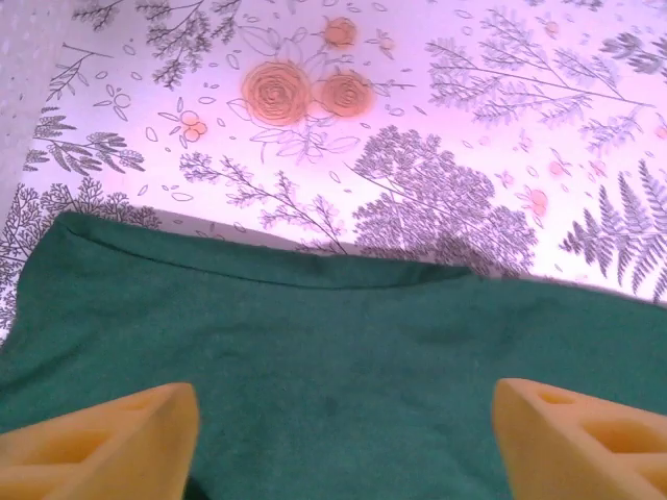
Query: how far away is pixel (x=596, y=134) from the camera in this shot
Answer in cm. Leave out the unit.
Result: 27.3
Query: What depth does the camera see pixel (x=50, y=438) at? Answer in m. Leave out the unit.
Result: 0.069
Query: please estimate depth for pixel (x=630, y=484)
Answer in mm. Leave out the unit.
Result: 53
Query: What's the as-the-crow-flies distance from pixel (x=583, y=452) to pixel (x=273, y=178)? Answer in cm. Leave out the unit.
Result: 20.4
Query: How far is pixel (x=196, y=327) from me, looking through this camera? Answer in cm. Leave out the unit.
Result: 22.5
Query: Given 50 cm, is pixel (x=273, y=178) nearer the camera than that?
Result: yes
